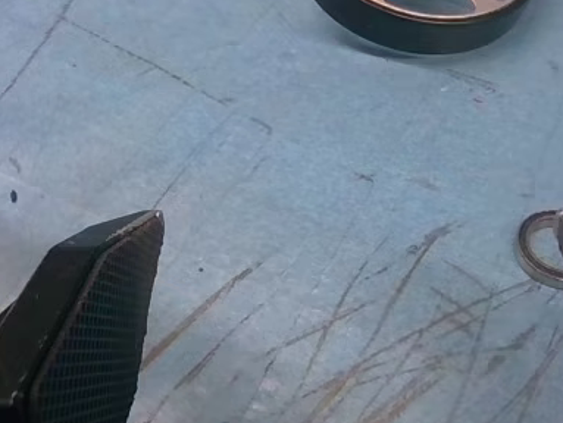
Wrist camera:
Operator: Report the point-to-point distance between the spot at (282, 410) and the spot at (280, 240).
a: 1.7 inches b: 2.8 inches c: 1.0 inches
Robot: a
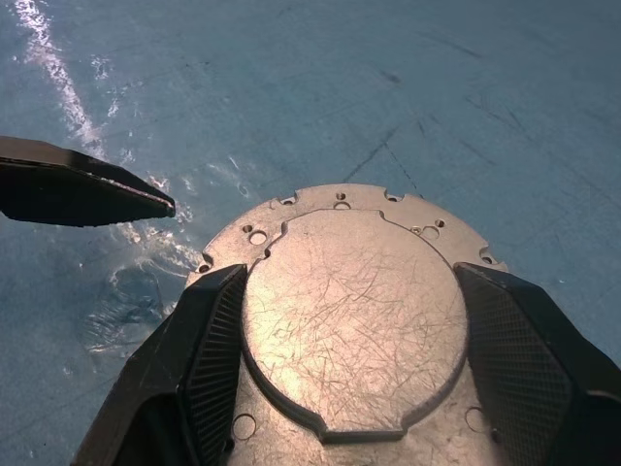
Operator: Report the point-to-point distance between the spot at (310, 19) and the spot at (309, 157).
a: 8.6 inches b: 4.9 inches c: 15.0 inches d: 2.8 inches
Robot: b
